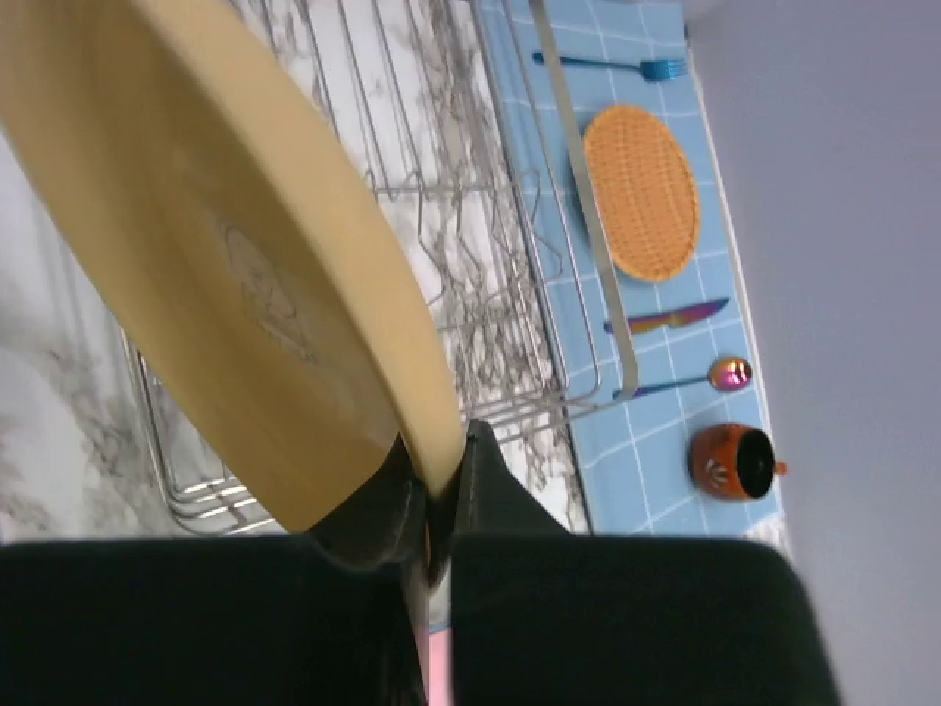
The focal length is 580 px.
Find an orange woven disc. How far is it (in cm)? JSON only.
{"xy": [641, 175], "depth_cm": 59.4}
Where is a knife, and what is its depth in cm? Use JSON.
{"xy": [681, 316], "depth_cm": 62.2}
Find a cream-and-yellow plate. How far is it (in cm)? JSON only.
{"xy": [210, 205], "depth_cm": 16.3}
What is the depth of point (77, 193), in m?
0.190
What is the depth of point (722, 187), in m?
0.720
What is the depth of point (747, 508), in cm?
66.2
